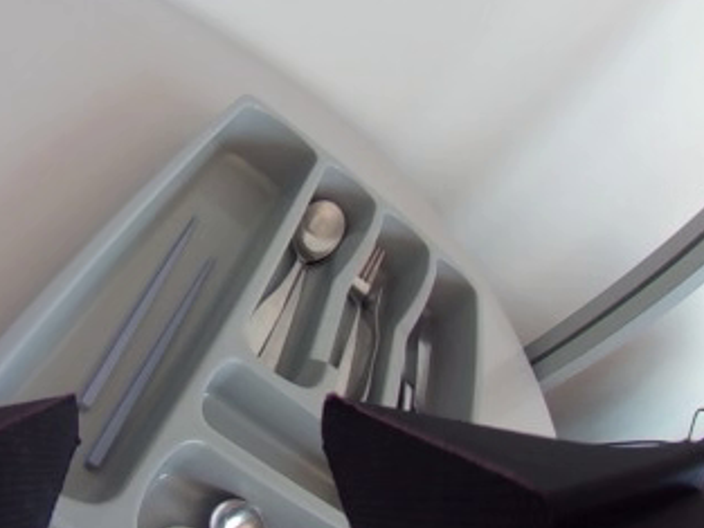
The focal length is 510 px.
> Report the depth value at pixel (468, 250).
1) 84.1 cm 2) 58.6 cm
1
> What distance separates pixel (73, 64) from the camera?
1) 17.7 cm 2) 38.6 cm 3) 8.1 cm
2
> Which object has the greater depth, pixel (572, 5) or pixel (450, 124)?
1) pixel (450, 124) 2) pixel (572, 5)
1
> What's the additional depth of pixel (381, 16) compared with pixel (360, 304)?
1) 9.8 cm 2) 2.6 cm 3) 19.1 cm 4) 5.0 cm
3
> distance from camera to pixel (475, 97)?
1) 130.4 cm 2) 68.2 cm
2
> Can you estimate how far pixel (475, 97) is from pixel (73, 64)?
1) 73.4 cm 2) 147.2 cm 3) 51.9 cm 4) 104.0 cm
3
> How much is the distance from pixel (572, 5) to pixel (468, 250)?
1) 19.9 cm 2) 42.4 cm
2
